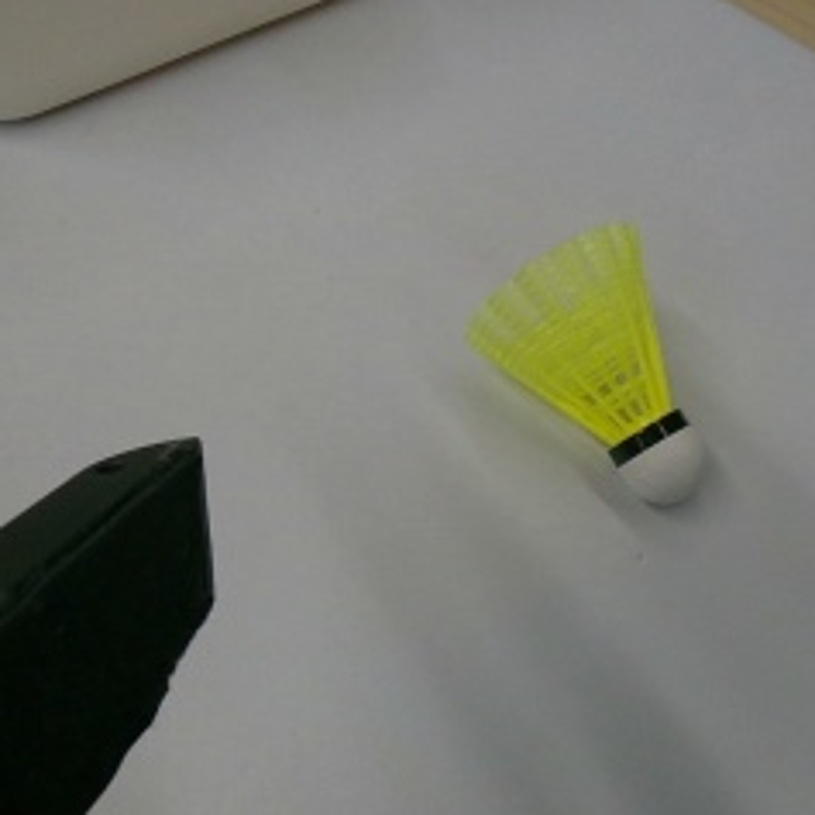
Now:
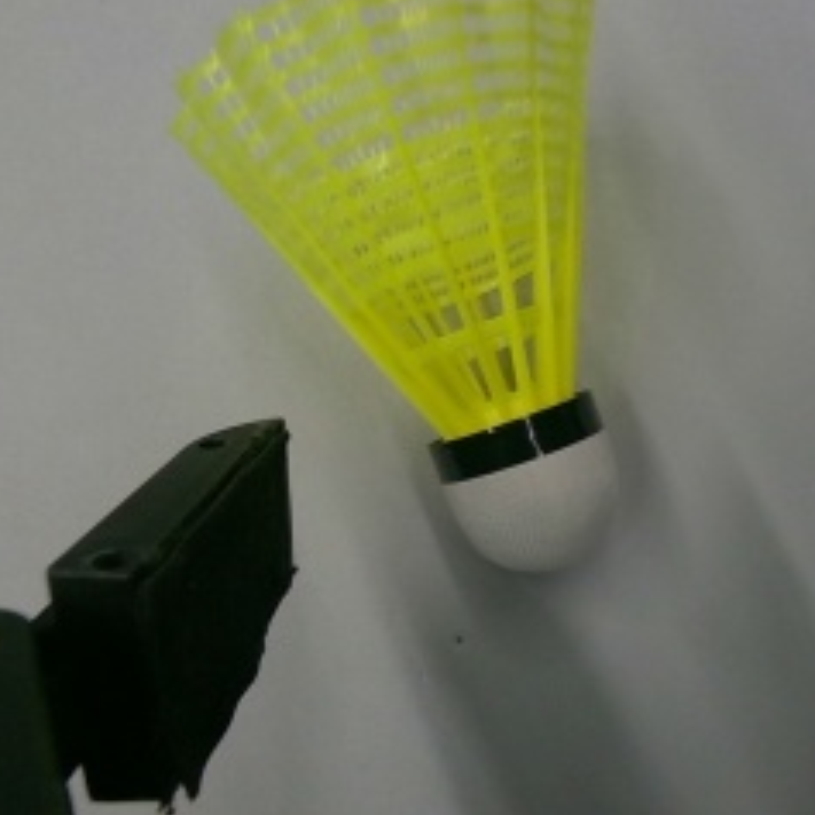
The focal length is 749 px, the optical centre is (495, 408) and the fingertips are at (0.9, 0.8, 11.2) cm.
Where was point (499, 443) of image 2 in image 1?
[639, 439]
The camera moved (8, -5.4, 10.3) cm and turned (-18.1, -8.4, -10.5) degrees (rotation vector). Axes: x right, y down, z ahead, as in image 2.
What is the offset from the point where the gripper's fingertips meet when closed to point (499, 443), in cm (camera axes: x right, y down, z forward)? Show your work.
In image 1: (639, 439)
Lens distortion: small
Without the rotation = (639, 439) rotated by (18.1, 8.4, 10.5) degrees = (778, 233)
Shift in x = 778 − 499 = 279 px
Pixels from centre = 778 − 495 = 283 px
Depth = (focal length × move right − pixels from centre × move ahead) ÷ shift = (749 × 8 − 283 × 10.3) ÷ 279 = (5992 − 2914.9) ÷ 279 = 3077.1 ÷ 279 = 11.0 cm
Right of the camera = (x − centre x) × depth ÷ focal length = (499 − 495) × 11.0 ÷ 749 = 0.1 cm
Down from the camera = (y − centre y) × depth ÷ focal length = (443 − 408) × 11.0 ÷ 749 = 0.5 cm
Offset = (right, down, depth) − fingertips = (0.1, 0.5, 11.0) − (0.9, 0.8, 11.2) = (-0.8, -0.3, -0.2) cm
Would closing now pinch that exact spot? yes
